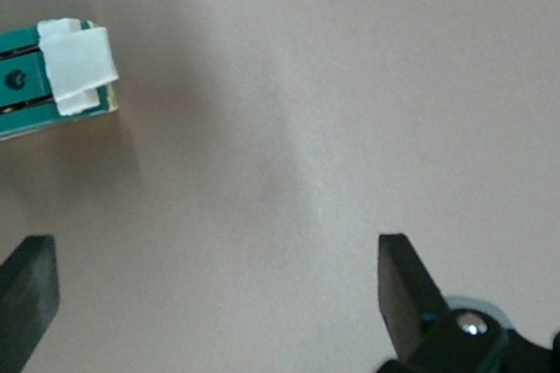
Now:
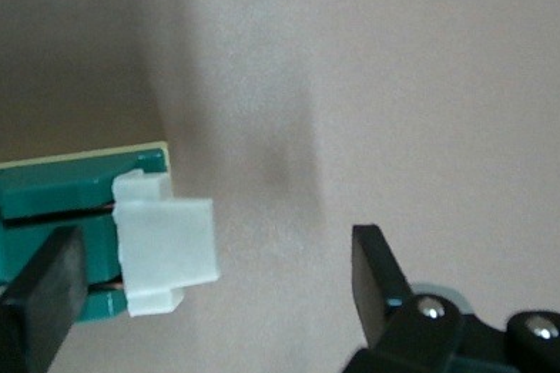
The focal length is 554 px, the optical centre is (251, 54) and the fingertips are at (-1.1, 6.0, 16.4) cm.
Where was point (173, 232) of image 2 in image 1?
[80, 51]
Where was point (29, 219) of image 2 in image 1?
out of view
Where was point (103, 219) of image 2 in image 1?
[35, 54]
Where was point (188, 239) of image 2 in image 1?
[91, 54]
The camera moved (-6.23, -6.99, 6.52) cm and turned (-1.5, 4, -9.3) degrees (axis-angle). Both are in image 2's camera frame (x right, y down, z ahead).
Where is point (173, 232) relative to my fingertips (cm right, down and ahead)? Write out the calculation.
Same point in image 1: (80, 51)
Lens distortion: small
Corrected for the turn = (80, 51) rotated by (1.5, -4, 9.3) degrees = (41, 5)
Parallax in y = 5 - 232 = -227 px
Pixels from centre = 5 - 54 = -49 px
Depth = (focal length · move down - pixels from centre · move ahead) / parallax = (554 · (-6.99) - (-49) · 6.52) / (-227) = (-3872.46 - (-319.48)) / (-227) = -3552.98 / (-227) = 15.7 cm
Right of the camera = (x - centre x) · depth / focal length = (173 - 251) · 15.7 / 554 = -2.2 cm
Down from the camera = (y - centre y) · depth / focal length = (232 - 54) · 15.7 / 554 = 5.0 cm
From the fingertips = (right, down, depth) - fingertips = (-2.2, 5.0, 15.7) - (-1.1, 6.0, 16.4) = (-1.1, -1.0, -0.7) cm
Is that point where the fingertips would close? maybe
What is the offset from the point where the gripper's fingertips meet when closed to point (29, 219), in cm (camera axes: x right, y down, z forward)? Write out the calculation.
Same point in image 1: out of view, so can't triangulate
Estimated depth ≈ 16.0 cm
Right of the camera = (x - centre x) · depth / focal length = (29 - 251) · 16.0 / 554 = -6.4 cm
Down from the camera = (y - centre y) · depth / focal length = (219 - 54) · 16.0 / 554 = 4.8 cm
From the fingertips = (right, down, depth) - fingertips = (-6.4, 4.8, 16.0) - (-1.1, 6.0, 16.4) = (-5.3, -1.2, -0.4) cm
Is that point where the fingertips would close? no
